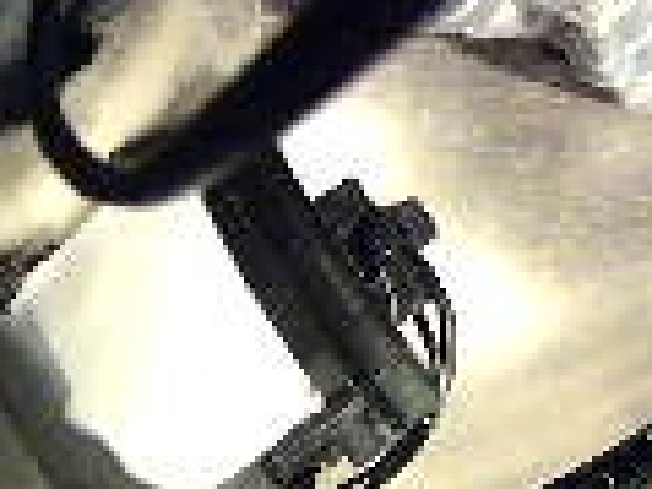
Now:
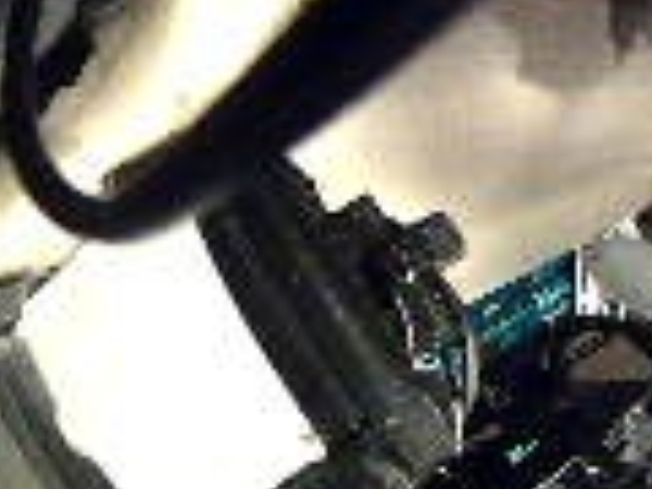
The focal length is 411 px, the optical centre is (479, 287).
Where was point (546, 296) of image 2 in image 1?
hidden
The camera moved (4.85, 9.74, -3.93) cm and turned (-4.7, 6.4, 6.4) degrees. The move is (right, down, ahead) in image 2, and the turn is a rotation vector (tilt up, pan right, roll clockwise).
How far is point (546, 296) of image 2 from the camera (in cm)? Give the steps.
Match in image 1: hidden, so can't triangulate
Estimated depth ≈ 54.3 cm
